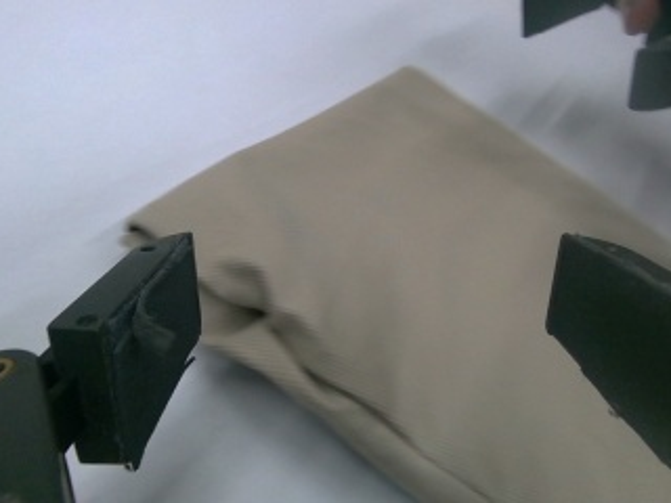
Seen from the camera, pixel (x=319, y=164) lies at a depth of 7.8 inches.
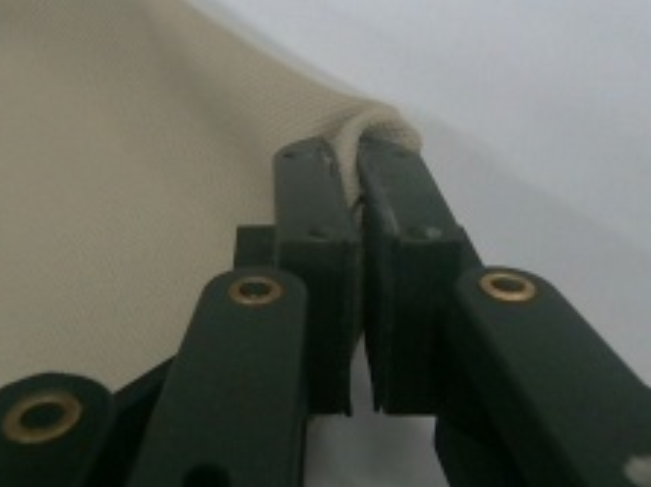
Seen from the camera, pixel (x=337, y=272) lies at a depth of 3.2 inches.
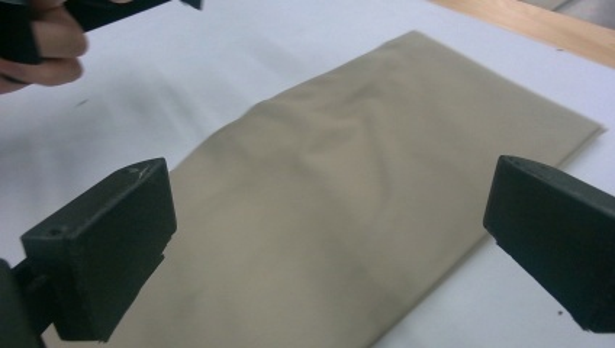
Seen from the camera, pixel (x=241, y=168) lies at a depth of 9.0 inches.
